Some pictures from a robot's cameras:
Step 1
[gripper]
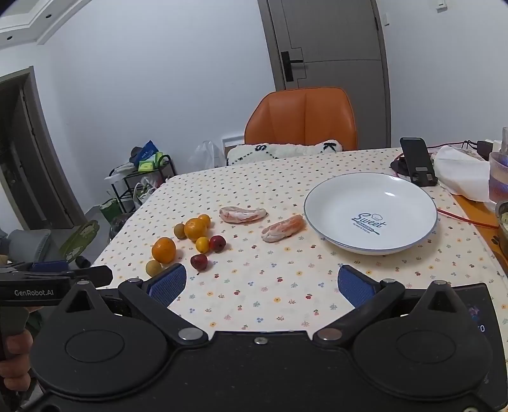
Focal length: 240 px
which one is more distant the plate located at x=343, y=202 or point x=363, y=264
the plate located at x=343, y=202
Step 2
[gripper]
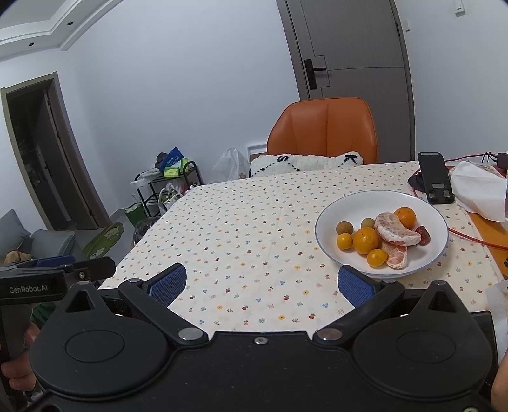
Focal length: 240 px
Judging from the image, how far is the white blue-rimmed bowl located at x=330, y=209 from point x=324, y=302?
~6.6 inches
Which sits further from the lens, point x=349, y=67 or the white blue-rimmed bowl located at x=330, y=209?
point x=349, y=67
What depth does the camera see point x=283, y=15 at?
~51.1 inches
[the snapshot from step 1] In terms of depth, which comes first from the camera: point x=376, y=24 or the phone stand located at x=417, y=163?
the phone stand located at x=417, y=163
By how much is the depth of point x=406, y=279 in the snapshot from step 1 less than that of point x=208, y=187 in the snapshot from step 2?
18.5 inches
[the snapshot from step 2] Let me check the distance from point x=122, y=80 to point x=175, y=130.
~32.0 inches
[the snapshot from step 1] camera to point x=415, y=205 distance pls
~12.8 inches
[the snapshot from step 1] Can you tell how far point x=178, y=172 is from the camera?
~81.9 inches
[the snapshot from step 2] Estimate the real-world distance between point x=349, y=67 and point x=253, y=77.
~28.6 inches
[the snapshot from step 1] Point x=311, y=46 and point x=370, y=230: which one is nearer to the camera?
point x=370, y=230
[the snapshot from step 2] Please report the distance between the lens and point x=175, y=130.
~77.4 inches
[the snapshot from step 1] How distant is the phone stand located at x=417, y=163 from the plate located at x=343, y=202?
~8.2 inches
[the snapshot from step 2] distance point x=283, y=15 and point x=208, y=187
~59.3 inches
